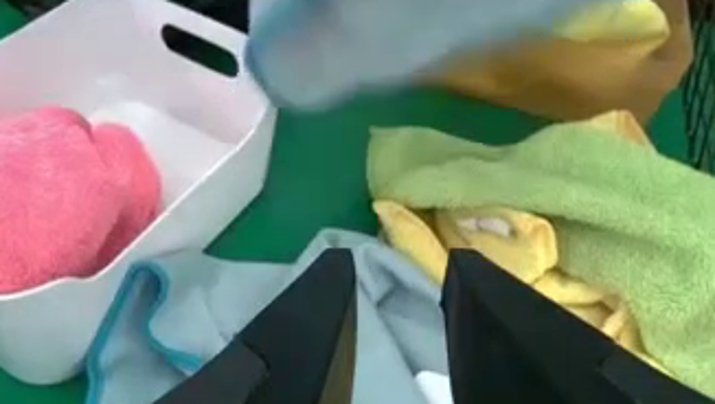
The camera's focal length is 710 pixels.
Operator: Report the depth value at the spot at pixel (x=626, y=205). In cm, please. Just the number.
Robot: 32.8
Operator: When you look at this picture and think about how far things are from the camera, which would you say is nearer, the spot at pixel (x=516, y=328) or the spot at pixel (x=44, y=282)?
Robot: spot at pixel (x=516, y=328)
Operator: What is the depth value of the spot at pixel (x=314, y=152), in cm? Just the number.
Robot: 43.9
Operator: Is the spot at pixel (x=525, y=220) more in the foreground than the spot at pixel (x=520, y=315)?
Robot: no
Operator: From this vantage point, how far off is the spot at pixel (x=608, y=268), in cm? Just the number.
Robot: 32.4
